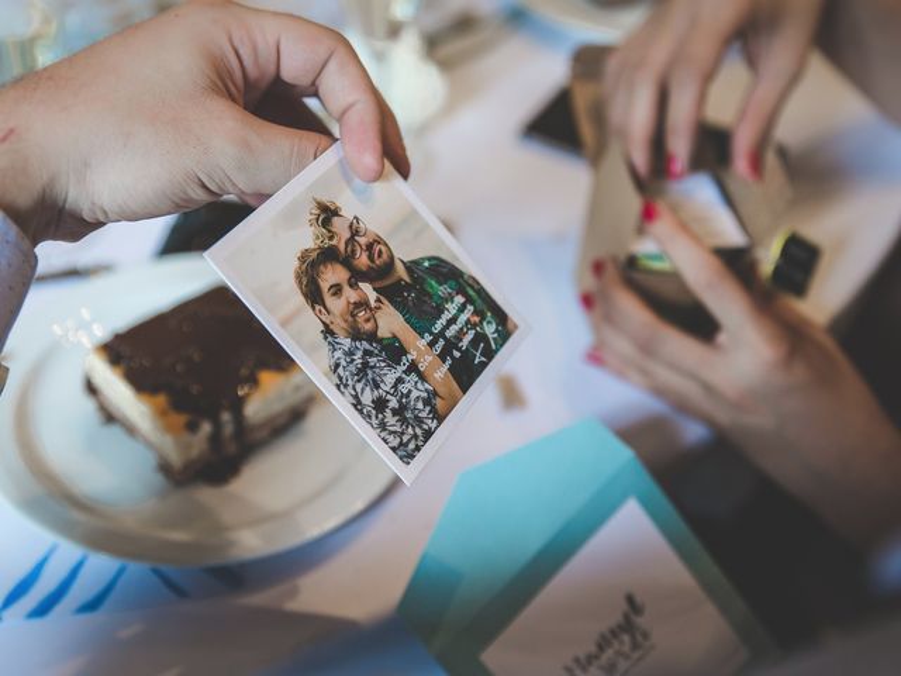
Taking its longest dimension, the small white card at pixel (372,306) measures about 9.4 centimetres.
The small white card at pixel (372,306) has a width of 6.5 centimetres.
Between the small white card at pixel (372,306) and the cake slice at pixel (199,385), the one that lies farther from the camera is the cake slice.
